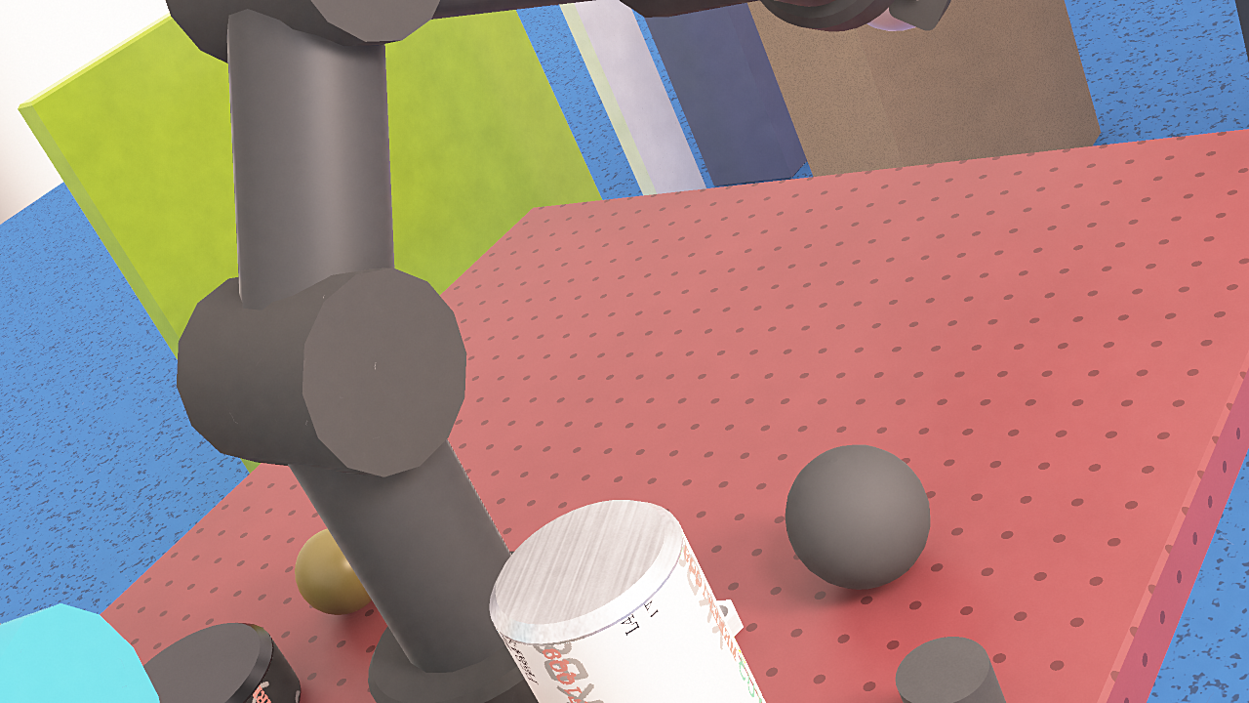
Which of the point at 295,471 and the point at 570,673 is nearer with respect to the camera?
the point at 570,673

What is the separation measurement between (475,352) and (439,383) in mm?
384

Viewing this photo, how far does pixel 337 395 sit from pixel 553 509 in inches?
9.39

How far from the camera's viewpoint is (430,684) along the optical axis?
0.592 metres

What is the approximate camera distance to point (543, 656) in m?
0.445

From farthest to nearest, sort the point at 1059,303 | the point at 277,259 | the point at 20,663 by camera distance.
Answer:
1. the point at 1059,303
2. the point at 277,259
3. the point at 20,663

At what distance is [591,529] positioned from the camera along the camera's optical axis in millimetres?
475

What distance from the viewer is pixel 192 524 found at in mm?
2453

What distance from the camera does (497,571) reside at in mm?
590

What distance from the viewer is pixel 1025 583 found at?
21.93 inches

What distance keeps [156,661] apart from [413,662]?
0.527 feet

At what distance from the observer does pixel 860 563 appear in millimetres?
561

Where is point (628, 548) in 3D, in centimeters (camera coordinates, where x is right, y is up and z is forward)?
(0.1, -6.1, 45.8)

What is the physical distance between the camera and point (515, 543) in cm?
72.5

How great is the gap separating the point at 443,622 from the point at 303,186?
0.179 metres

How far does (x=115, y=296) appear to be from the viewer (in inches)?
147.96

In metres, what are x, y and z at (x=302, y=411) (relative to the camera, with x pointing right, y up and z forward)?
(-0.111, -0.021, 0.510)

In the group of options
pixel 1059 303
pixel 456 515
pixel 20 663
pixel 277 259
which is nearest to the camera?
pixel 20 663

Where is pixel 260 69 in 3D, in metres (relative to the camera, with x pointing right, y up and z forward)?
(-0.130, 0.101, 0.529)

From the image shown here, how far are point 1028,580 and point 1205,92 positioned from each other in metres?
1.969

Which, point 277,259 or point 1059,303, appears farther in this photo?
point 1059,303

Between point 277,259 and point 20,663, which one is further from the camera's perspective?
point 277,259

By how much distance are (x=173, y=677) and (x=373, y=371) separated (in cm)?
23.6
